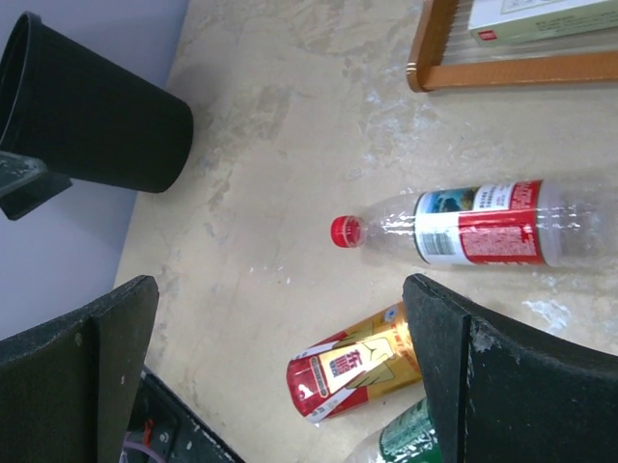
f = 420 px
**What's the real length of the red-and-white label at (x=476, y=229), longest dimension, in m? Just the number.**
0.084

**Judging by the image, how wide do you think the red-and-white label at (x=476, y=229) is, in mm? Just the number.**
57

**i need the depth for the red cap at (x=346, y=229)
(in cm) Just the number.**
40.8

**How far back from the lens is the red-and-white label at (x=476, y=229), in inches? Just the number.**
11.9

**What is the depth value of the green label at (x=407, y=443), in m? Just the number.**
0.309

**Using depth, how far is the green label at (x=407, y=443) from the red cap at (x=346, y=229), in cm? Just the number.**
19.2

